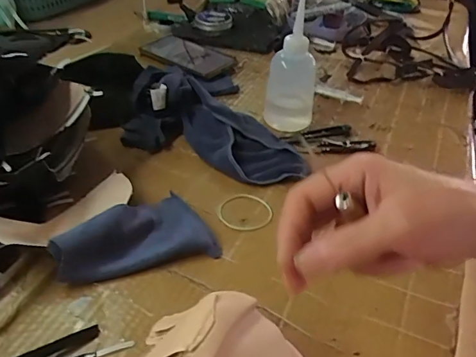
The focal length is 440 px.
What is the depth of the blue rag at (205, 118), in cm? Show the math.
Endpoints: (134, 104), (303, 159)
True size ≈ 21.9 cm
Size in pixels = √((303 − 134)² + (159 − 104)²) = 178 px
Distance = focal length × true size / size in pixels = 440 × 21.9 / 178 = 54.1 cm
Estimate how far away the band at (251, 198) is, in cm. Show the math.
Endpoints: (216, 212), (273, 212)
True size ≈ 6.0 cm
Size in pixels = 273 − 216 = 57 px
Distance = focal length × true size / size in pixels = 440 × 6.0 / 57 = 46.3 cm
